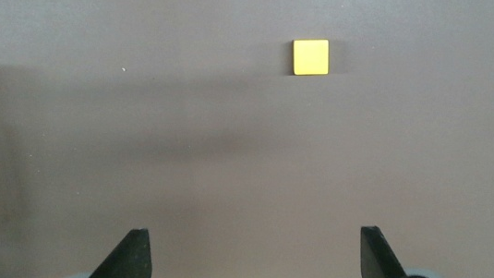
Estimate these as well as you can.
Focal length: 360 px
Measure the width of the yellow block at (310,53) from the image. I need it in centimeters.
5.0 centimeters
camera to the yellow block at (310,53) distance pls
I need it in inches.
20.6 inches
